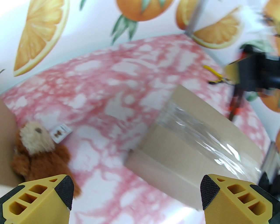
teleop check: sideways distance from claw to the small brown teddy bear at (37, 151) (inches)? 6.5 in left.
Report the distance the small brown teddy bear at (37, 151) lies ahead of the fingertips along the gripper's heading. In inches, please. 3.9 in.
